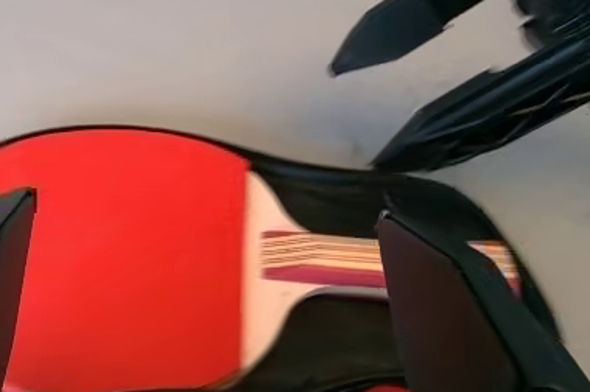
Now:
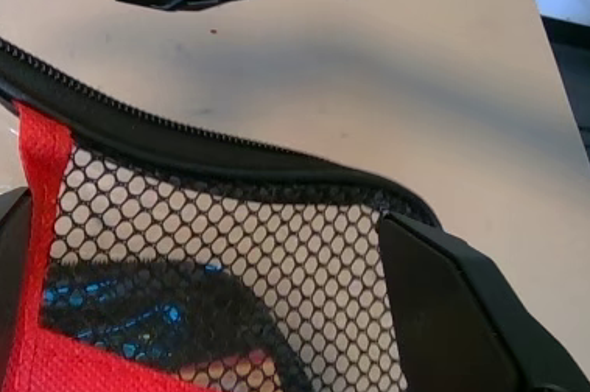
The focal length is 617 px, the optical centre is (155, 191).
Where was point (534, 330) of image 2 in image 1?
on the gripper
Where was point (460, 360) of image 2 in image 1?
on the gripper
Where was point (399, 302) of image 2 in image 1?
on the gripper
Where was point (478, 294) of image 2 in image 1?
on the gripper
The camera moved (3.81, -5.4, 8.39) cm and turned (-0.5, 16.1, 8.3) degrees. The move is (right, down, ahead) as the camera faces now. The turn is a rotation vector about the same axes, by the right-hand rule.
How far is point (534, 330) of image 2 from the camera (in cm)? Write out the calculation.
In image 1: it moves with the camera, so can't triangulate
Depth by eye ≈ 8.6 cm
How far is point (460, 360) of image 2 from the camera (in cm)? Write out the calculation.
In image 1: it moves with the camera, so can't triangulate
Depth by eye ≈ 9.4 cm
